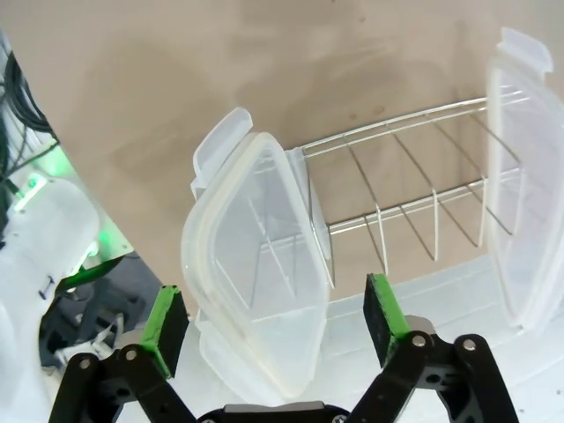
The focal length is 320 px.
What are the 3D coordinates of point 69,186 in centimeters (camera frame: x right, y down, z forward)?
(-35.3, -5.0, 43.9)

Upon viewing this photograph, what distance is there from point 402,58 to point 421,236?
0.189 meters

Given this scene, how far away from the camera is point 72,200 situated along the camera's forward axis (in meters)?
0.436

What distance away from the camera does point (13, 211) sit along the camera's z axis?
371mm

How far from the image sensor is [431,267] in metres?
0.355

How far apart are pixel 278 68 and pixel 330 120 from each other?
0.062 meters

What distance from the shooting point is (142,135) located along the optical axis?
0.267m

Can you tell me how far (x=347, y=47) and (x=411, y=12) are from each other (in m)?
0.062

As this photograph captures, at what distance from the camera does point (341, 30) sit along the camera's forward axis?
217mm

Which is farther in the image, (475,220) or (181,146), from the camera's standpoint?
(475,220)

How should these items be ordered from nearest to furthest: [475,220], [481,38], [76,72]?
[481,38], [76,72], [475,220]

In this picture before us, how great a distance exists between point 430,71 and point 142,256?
35.3 centimetres

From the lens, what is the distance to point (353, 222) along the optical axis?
0.317 metres

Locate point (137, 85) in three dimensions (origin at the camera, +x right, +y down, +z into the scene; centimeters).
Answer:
(-12.7, -11.3, 24.1)

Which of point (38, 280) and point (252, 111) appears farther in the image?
point (38, 280)

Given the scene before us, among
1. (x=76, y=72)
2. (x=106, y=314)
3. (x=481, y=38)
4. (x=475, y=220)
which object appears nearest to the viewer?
(x=481, y=38)

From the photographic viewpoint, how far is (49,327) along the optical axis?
1.774 m

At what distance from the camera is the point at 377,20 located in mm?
211

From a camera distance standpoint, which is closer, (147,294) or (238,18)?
(238,18)

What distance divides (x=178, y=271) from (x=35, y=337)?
238 millimetres

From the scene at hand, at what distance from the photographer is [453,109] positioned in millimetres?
248

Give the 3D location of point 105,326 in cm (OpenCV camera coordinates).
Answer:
(-111.0, 67.5, 167.9)
